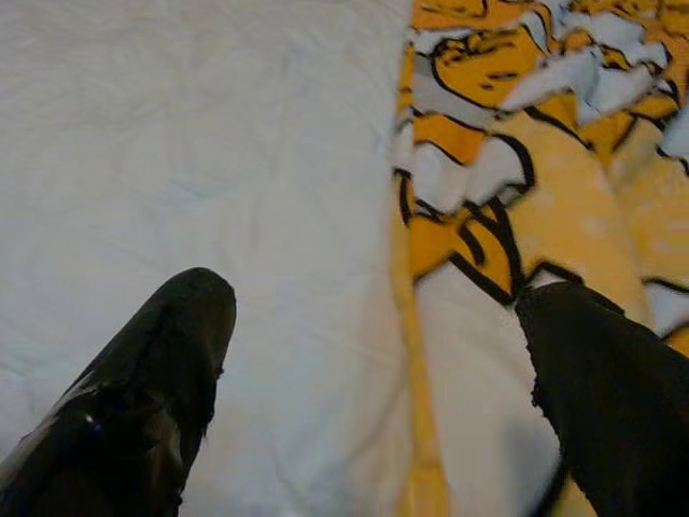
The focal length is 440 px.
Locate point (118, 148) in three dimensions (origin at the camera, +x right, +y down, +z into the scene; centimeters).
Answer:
(-17.9, -8.7, 34.9)

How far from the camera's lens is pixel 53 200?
308 mm

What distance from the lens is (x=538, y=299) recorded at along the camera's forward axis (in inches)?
3.84

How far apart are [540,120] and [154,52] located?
404 mm

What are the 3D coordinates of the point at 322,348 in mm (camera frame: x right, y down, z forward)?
(-12, 49, 236)

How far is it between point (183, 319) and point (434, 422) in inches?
5.29

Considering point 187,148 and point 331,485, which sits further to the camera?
point 187,148

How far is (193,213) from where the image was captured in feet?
0.987

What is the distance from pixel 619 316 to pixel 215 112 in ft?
1.219

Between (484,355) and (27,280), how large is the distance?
264mm

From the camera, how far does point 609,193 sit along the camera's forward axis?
20.9 centimetres

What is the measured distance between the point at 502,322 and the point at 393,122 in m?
0.238

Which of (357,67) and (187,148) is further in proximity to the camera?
(357,67)

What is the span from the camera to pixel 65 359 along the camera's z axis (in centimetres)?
23.6

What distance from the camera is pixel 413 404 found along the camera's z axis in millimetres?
203

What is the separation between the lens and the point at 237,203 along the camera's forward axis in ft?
1.010

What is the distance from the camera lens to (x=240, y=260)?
274 millimetres

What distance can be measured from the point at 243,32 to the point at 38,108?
0.229 meters

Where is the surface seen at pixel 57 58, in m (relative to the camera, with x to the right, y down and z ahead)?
(-0.295, -0.205, 0.452)

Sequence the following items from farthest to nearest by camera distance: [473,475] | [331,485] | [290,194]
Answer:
[290,194]
[331,485]
[473,475]

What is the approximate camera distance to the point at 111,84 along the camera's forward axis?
41.7cm

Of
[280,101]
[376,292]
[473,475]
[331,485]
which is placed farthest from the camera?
[280,101]
